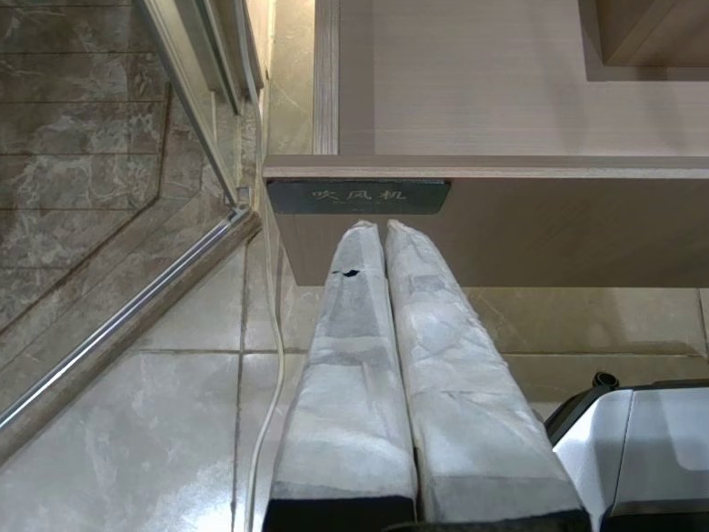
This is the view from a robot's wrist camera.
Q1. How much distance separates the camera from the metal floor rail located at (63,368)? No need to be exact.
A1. It's roughly 64cm from the lens.

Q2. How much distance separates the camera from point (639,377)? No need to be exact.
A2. It's roughly 71cm from the lens.

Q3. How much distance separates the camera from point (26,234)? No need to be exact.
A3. It's roughly 69cm from the lens.

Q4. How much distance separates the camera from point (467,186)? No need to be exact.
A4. It's roughly 30cm from the lens.

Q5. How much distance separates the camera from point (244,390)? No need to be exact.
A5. It's roughly 67cm from the lens.

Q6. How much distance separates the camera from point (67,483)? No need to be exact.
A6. It's roughly 63cm from the lens.

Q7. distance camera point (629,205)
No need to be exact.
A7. 32cm.

